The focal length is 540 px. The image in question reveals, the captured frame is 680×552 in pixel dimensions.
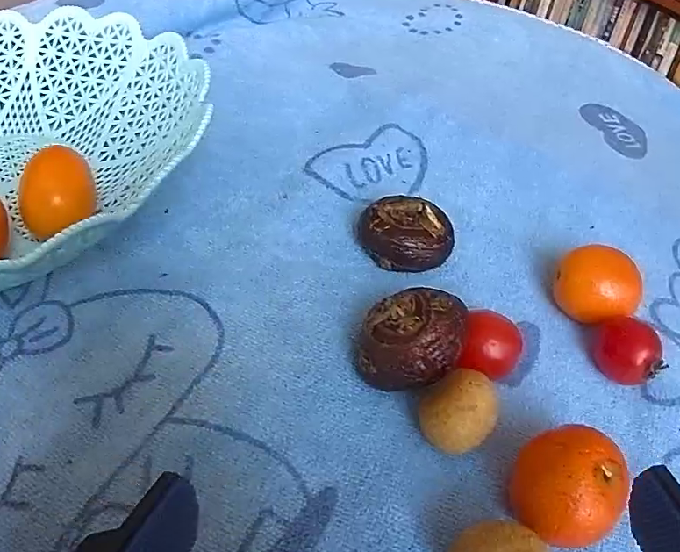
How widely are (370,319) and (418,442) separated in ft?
0.15

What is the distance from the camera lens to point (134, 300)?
200 mm

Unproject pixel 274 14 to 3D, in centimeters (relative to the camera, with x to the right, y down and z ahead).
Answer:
(-6.2, -22.5, 42.6)

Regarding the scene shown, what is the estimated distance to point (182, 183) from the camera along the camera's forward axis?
0.26 metres

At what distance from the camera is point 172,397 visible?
17.2cm

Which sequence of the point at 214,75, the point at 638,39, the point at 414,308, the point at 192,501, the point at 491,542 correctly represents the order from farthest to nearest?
1. the point at 638,39
2. the point at 214,75
3. the point at 414,308
4. the point at 491,542
5. the point at 192,501

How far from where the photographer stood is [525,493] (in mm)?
145

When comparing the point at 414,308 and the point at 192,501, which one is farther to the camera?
the point at 414,308

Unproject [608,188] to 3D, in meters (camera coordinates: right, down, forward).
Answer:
(0.169, -0.059, 0.311)

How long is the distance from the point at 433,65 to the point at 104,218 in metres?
0.32

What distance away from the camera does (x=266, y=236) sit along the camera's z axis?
0.775ft

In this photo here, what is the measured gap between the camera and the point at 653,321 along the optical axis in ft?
0.76

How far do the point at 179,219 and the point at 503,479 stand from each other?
0.565 ft

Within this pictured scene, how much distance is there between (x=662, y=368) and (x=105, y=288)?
227mm

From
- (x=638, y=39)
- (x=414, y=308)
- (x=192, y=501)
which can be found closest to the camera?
(x=192, y=501)

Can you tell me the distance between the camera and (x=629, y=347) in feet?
0.63

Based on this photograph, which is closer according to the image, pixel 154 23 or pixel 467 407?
pixel 467 407

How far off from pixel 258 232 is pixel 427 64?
0.819 feet

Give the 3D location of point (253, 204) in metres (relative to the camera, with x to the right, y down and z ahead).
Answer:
(-0.041, -0.034, 0.251)

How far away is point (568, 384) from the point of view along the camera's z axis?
7.83 inches

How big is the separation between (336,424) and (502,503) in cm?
6.1

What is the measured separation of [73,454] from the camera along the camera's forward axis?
14.9 cm

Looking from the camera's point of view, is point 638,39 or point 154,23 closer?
point 154,23
